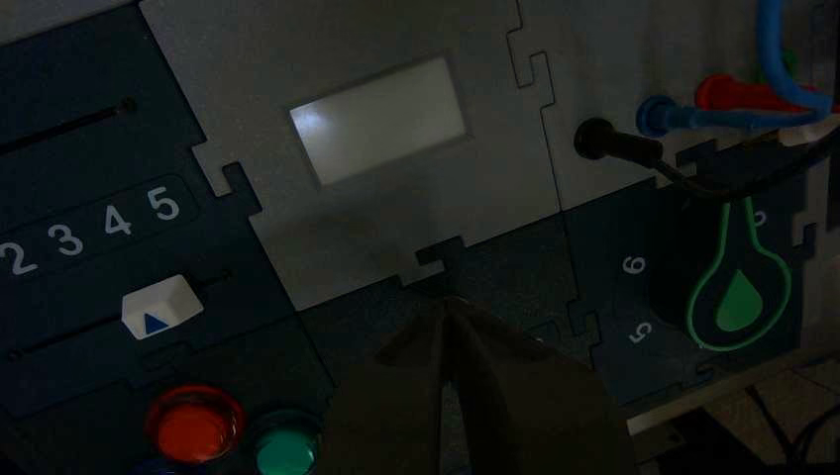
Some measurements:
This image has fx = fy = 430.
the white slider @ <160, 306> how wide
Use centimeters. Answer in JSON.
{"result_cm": 1.4}
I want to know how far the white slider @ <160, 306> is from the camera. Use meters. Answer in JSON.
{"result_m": 0.120}
